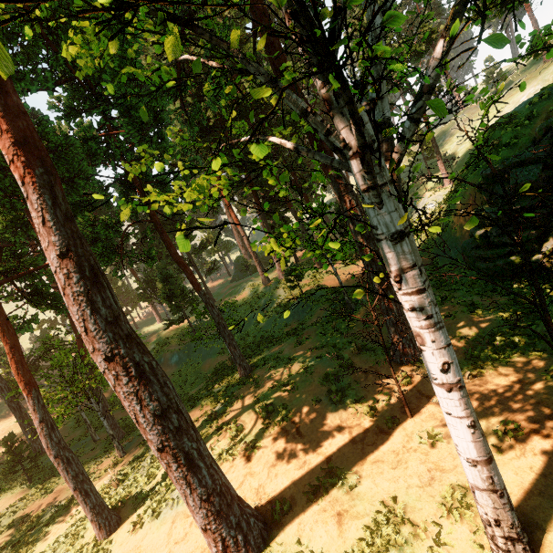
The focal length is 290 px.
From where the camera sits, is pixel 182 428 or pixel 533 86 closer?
pixel 182 428

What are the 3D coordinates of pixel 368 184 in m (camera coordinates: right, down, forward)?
(1.49, -1.48, 4.71)

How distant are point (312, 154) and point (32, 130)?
6.28 metres

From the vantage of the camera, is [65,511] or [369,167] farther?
[65,511]

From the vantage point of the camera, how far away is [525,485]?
6495 millimetres

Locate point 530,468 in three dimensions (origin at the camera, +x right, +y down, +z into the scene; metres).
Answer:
(5.89, 4.44, 6.78)

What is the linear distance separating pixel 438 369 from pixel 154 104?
13.1 metres

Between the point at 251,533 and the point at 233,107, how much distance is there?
31.9 feet

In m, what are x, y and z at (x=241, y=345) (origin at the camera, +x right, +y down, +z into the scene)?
(-3.24, 6.38, 27.07)

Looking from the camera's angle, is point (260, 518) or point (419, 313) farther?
point (260, 518)

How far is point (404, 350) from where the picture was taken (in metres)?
12.4

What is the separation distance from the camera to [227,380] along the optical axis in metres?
18.5

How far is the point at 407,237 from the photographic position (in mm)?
4803

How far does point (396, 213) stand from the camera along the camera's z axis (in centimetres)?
475

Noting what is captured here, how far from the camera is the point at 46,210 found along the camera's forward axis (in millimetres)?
6342

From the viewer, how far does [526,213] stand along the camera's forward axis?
3382mm

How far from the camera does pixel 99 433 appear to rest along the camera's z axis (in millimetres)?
23291

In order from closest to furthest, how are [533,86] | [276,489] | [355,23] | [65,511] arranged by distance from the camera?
[276,489], [65,511], [355,23], [533,86]

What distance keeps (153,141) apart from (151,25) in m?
13.2

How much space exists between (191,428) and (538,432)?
28.9 ft

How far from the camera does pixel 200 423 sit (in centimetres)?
1505

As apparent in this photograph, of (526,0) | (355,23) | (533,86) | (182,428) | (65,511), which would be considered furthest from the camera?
(533,86)

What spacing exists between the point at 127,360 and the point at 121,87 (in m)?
9.94
